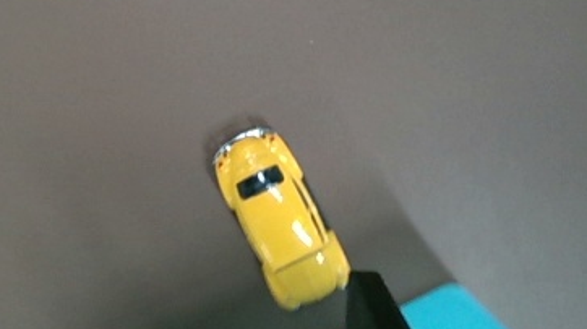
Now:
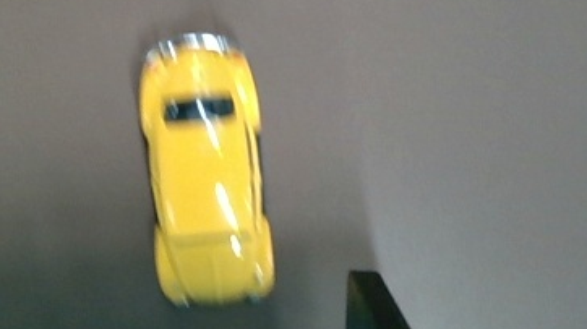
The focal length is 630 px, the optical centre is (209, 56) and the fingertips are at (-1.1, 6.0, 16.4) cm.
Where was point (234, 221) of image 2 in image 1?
[310, 241]
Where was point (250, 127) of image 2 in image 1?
[296, 178]
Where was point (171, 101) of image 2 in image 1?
[240, 183]
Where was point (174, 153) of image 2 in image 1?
[255, 214]
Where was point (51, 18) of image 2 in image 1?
[144, 157]
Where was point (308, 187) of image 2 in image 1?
[351, 200]
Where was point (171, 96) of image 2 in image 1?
[239, 180]
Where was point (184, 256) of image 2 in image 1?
[286, 277]
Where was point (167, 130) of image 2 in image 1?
[245, 202]
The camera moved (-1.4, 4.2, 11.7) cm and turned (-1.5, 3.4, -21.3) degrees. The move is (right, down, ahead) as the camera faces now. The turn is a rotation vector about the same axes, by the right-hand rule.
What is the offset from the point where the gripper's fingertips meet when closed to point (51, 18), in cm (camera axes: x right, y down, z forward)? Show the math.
In image 1: (144, 157)
Lens distortion: small
Without the rotation = (144, 157) rotated by (1.5, -3.4, 21.3) degrees = (78, 104)
Parallax in y = 104 - 18 = 86 px
Pixels from centre = 104 - 56 = 48 px
Depth = (focal length · move down - pixels from centre · move ahead) / parallax = (630 · 4.2 - 48 · 11.7) / 86 = (2646 - 561.6) / 86 = 2084.4 / 86 = 24.2 cm
Right of the camera = (x - centre x) · depth / focal length = (51 - 209) · 24.2 / 630 = -6.1 cm
Down from the camera = (y - centre y) · depth / focal length = (18 - 56) · 24.2 / 630 = -1.5 cm
Offset = (right, down, depth) - fingertips = (-6.1, -1.5, 24.2) - (-1.1, 6.0, 16.4) = (-5.0, -7.5, 7.8) cm
Is that point where the fingertips would close? no
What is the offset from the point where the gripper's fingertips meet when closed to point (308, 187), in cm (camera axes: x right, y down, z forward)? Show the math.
In image 1: (351, 200)
Lens distortion: small
Without the rotation = (351, 200) rotated by (1.5, -3.4, 21.3) degrees = (254, 216)
Parallax in x = 254 - 308 = -54 px
Pixels from centre = 254 - 209 = 45 px
Depth = (focal length · move right - pixels from centre · move ahead) / parallax = (630 · (-1.4) - 45 · 11.7) / (-54) = (-882 - 526.5) / (-54) = -1408.5 / (-54) = 26.1 cm
Right of the camera = (x - centre x) · depth / focal length = (308 - 209) · 26.1 / 630 = 4.1 cm
Down from the camera = (y - centre y) · depth / focal length = (187 - 56) · 26.1 / 630 = 5.4 cm
Offset = (right, down, depth) - fingertips = (4.1, 5.4, 26.1) - (-1.1, 6.0, 16.4) = (5.2, -0.6, 9.7) cm
Is that point where the fingertips would close? no
